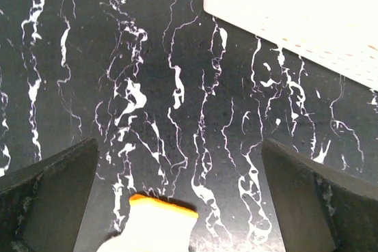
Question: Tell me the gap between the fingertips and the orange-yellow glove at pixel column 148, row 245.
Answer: 0.198 m

